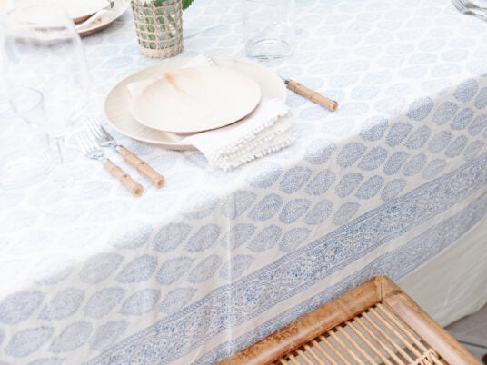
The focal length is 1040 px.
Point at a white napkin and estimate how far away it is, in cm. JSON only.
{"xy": [238, 133], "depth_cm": 144.5}
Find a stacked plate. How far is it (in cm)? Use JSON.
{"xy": [187, 98], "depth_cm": 152.4}
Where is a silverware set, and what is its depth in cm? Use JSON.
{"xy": [105, 142], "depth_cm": 146.9}
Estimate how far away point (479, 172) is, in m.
1.752
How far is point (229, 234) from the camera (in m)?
1.430
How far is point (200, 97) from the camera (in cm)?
152.7
